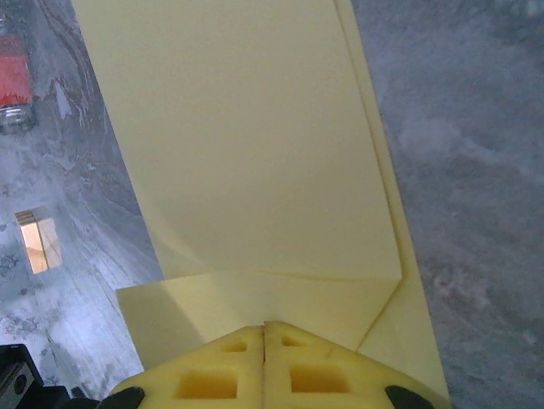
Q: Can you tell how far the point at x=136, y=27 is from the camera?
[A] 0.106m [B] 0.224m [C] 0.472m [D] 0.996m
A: [A] 0.106m
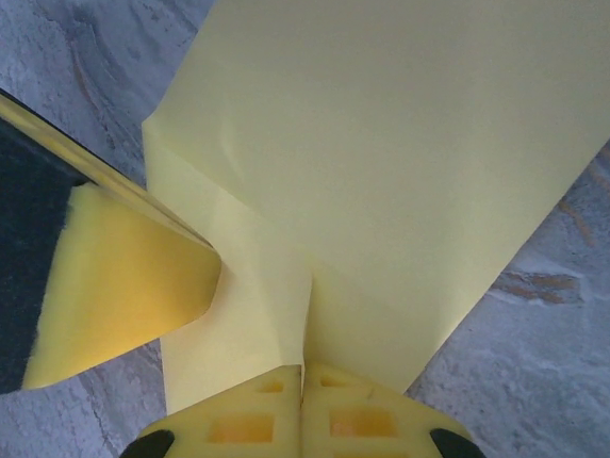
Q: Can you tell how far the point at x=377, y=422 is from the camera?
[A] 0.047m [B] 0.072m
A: [B] 0.072m
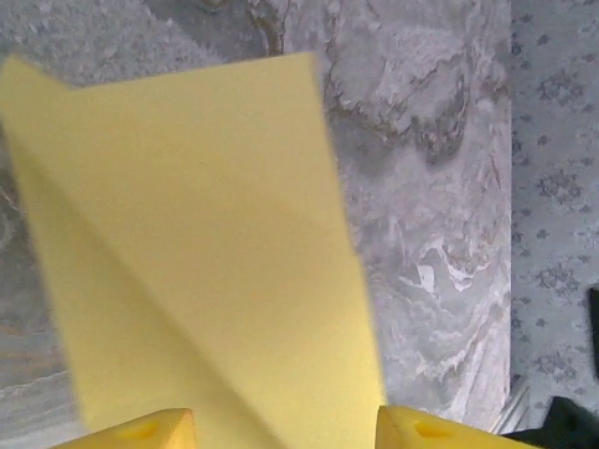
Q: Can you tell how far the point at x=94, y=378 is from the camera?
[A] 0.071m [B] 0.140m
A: [B] 0.140m
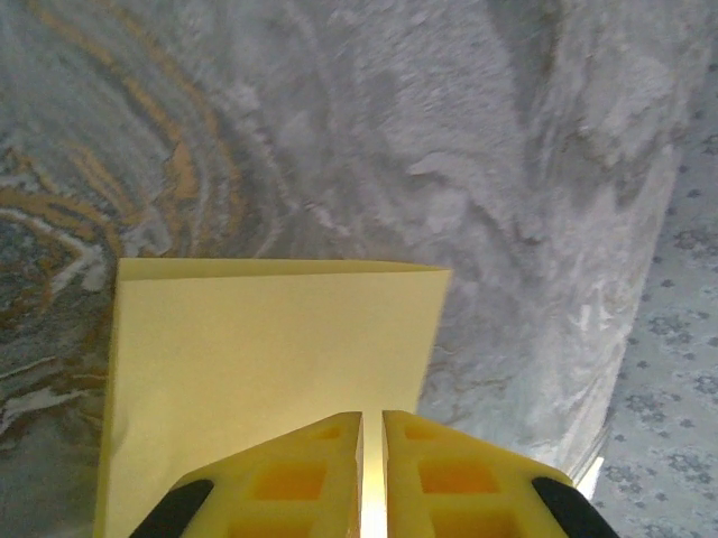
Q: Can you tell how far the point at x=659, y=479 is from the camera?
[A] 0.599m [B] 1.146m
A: [A] 0.599m
